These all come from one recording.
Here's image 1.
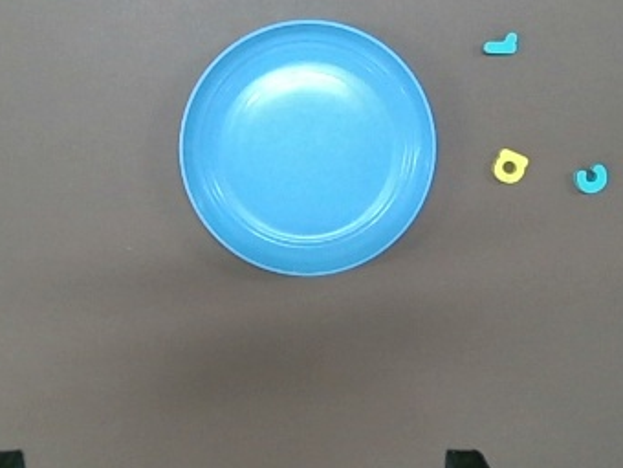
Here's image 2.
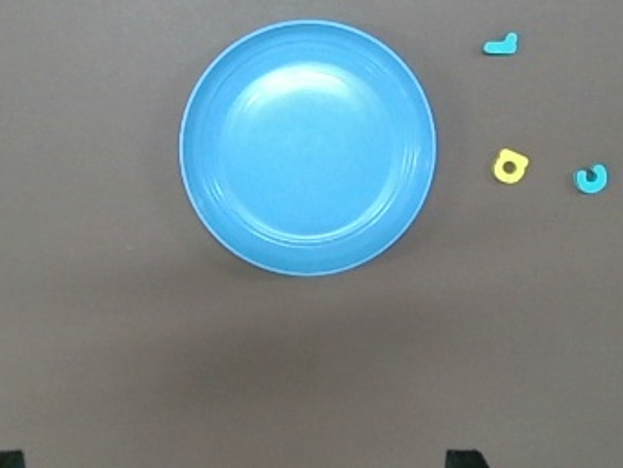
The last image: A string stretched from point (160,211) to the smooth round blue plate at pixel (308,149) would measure 13.0 cm.
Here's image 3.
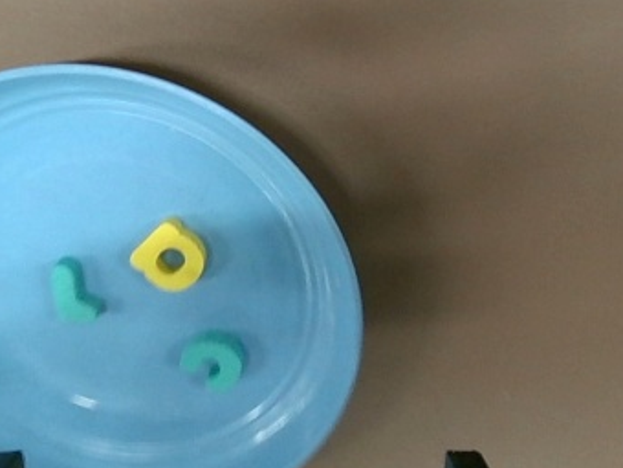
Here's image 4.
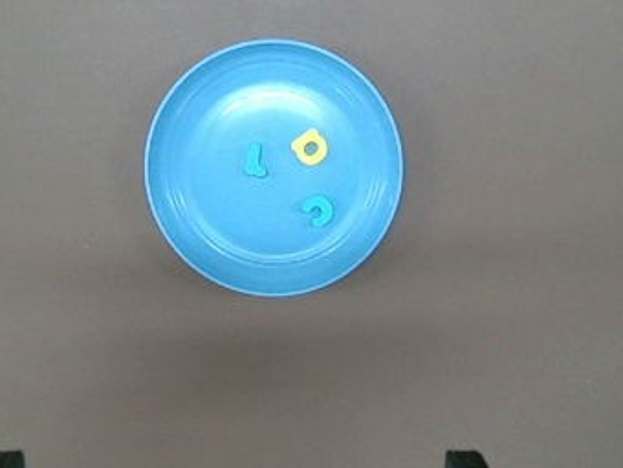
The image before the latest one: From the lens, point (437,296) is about 28.8 cm away.
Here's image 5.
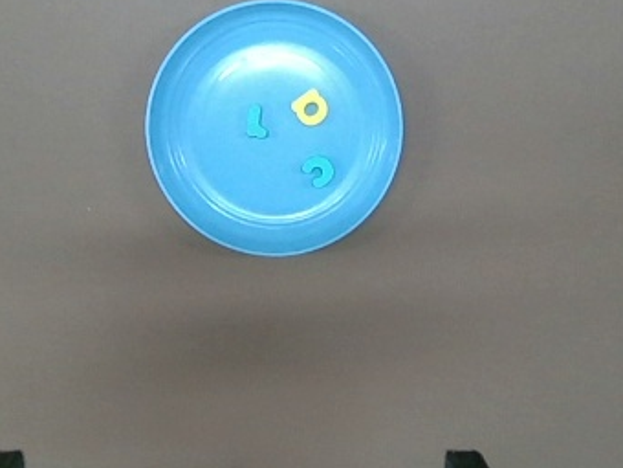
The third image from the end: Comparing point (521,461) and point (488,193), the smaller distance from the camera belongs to point (488,193).
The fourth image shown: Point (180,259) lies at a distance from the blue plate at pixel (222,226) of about 4.6 cm.
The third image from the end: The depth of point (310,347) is 28.1 cm.
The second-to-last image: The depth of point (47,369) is 58.9 cm.
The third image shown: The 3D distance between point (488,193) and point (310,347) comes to 9.0 cm.
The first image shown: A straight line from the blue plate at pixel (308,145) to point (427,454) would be 28.7 cm long.
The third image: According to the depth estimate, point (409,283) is 28.5 cm from the camera.
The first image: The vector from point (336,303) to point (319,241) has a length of 5.8 cm.
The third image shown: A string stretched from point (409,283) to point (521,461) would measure 10.4 cm.
